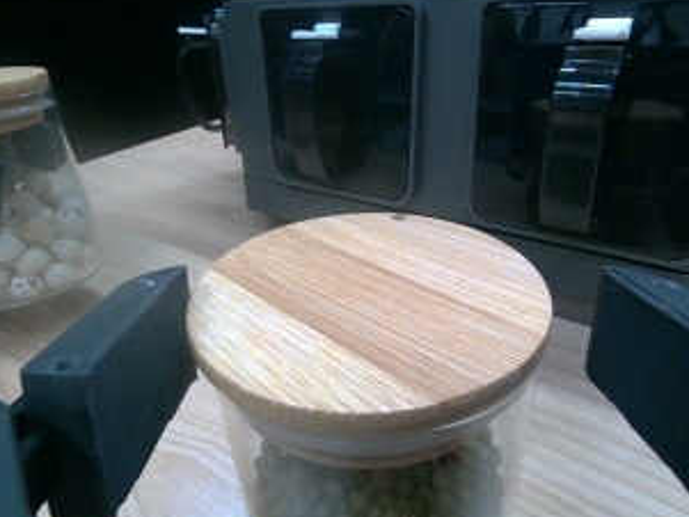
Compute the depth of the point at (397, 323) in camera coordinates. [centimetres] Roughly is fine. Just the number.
10
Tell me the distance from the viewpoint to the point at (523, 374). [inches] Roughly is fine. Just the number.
4
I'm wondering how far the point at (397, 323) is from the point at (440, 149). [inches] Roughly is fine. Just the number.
6
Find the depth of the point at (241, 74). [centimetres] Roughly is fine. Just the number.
30
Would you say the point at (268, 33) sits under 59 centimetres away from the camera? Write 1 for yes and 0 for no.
1
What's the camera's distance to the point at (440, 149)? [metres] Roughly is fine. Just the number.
0.25
